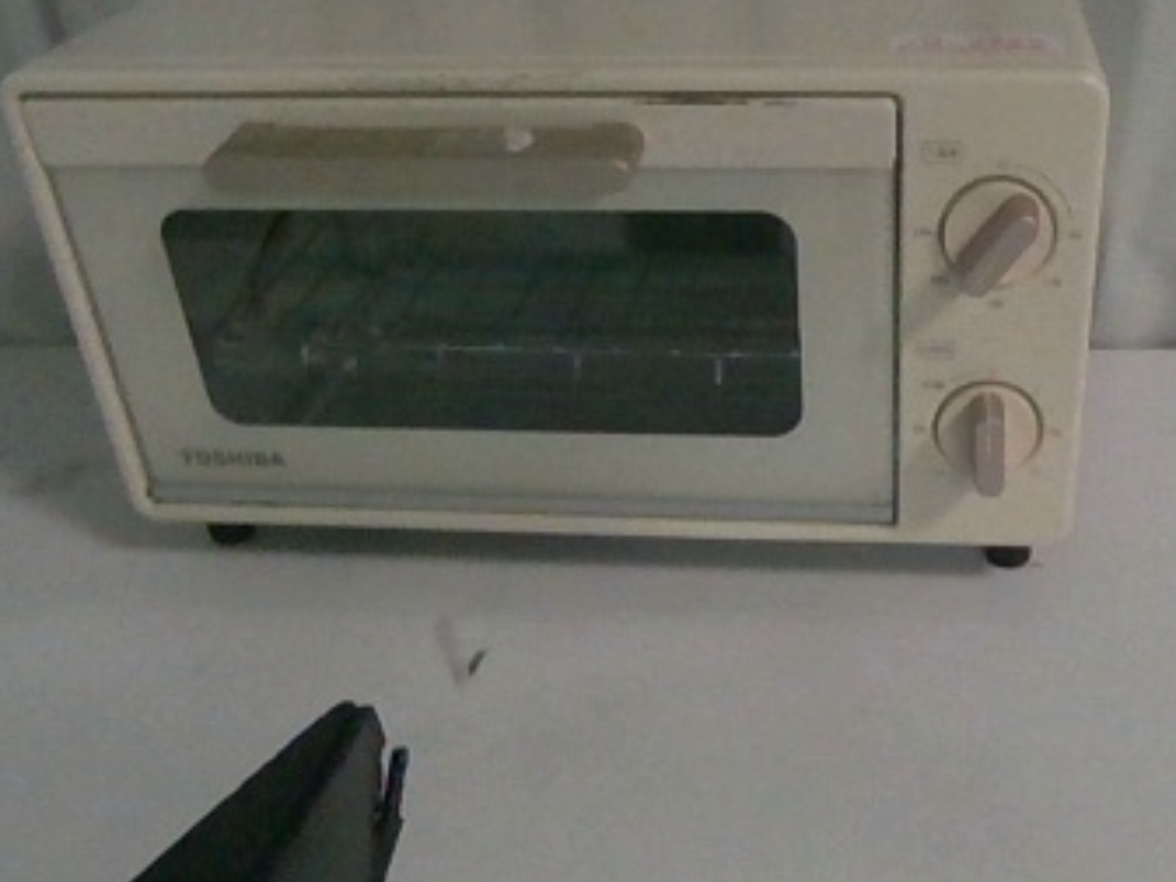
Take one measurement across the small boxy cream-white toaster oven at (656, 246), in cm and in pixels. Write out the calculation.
Real size ≈ 32.1 cm
Opposite edges: (50, 246), (1093, 246)
Size in the image = 1093 - 50 = 1043 px
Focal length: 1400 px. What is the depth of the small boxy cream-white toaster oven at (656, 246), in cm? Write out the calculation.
Distance = focal length × real size / size in the image = 1400 × 32.1 / 1043 = 43.1 cm
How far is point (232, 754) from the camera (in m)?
0.45
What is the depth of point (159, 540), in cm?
55.0
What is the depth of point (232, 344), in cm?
45.8
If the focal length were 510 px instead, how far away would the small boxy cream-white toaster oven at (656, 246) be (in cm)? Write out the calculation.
Distance = focal length × real size / size in the image = 510 × 32.1 / 1043 = 15.7 cm
